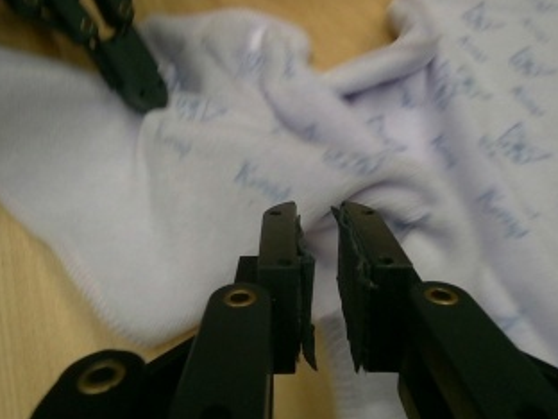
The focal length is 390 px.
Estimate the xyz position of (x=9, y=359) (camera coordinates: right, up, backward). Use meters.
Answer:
(-0.112, -0.062, -0.162)

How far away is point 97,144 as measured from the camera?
206 mm

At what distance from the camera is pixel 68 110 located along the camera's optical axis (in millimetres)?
202

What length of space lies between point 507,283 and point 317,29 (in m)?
0.20

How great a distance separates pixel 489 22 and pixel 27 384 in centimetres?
36.1

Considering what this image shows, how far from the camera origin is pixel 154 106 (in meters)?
0.20

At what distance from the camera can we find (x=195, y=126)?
0.19 m

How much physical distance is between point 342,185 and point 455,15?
0.21 metres

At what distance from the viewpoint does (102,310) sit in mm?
167

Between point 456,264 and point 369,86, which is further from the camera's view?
point 369,86

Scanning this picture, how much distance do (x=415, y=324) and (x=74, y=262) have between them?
0.16 m

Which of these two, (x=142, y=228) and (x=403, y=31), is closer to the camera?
(x=142, y=228)

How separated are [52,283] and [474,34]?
0.31 metres

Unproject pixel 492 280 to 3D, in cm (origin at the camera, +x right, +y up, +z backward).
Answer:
(10.6, -3.5, -19.0)

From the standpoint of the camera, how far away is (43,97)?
0.20 meters

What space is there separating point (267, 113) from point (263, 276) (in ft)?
0.49

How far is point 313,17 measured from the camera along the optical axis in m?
0.28

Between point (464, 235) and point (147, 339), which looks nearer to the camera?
point (147, 339)

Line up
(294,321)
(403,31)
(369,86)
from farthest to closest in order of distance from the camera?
1. (403,31)
2. (369,86)
3. (294,321)

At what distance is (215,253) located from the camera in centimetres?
17.1

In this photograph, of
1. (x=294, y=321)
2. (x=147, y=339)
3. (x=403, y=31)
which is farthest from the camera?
(x=403, y=31)

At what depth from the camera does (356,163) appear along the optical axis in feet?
0.58

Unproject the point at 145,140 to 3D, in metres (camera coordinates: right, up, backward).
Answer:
(-0.068, 0.035, -0.200)
